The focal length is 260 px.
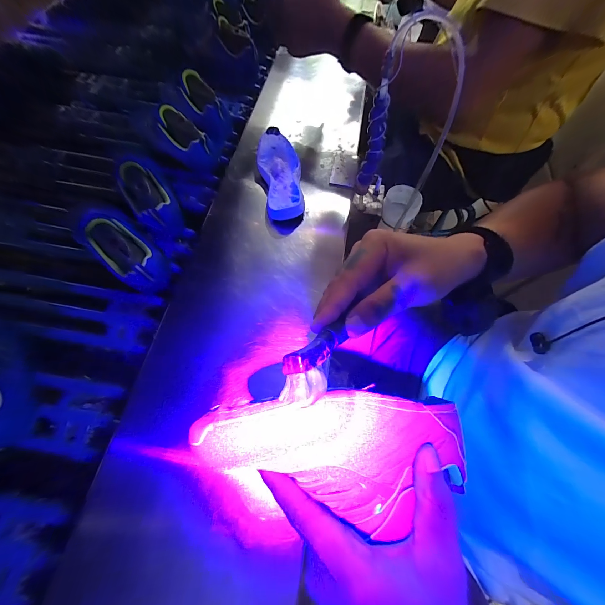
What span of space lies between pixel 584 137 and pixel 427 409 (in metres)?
0.758

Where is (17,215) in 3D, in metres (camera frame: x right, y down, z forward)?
(-0.510, -0.156, 0.474)

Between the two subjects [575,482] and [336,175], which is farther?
[336,175]

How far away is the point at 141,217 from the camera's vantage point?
425mm

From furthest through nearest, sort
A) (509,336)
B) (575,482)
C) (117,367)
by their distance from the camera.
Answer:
(117,367)
(509,336)
(575,482)

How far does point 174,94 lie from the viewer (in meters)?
0.563

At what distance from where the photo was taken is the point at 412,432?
18.1 centimetres

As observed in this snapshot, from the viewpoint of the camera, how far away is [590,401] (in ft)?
0.639

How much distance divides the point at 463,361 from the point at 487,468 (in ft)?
0.494

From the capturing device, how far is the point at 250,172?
0.510 metres

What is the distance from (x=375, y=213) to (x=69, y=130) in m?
0.701

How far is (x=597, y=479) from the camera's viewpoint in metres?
0.168

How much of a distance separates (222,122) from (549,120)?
0.663 metres

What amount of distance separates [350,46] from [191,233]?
15.77 inches

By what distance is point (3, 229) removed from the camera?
467mm

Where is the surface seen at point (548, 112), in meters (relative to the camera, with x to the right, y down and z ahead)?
(0.475, -0.367, 0.511)

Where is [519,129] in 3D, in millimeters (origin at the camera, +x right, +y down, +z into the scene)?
(443, -353, 541)

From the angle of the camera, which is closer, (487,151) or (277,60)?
(487,151)

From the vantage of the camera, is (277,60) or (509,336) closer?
(509,336)

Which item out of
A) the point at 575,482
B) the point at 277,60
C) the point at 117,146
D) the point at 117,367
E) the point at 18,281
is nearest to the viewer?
the point at 575,482

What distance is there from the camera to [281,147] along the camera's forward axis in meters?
0.494

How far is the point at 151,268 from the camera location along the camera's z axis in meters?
0.389

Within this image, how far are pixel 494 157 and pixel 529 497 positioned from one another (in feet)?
2.185
